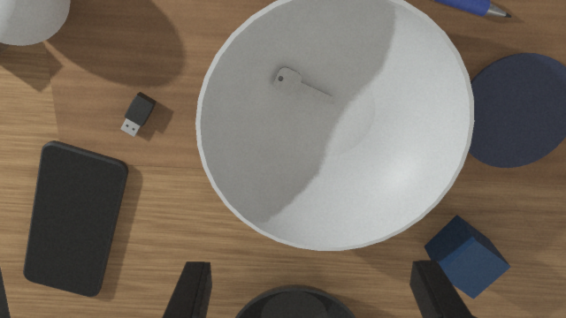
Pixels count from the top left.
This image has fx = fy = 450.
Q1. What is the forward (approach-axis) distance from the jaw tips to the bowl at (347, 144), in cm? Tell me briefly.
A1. 22.3 cm or so.

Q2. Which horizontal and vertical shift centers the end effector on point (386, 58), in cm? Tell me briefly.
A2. Approximately 6.9 cm right and 2.0 cm up.

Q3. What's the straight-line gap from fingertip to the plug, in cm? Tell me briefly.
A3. 25.0 cm from the fingertips.

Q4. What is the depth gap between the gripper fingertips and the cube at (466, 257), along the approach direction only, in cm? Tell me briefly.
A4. 18.3 cm forward.

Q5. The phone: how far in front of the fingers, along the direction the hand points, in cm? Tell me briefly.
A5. Roughly 21.8 cm.

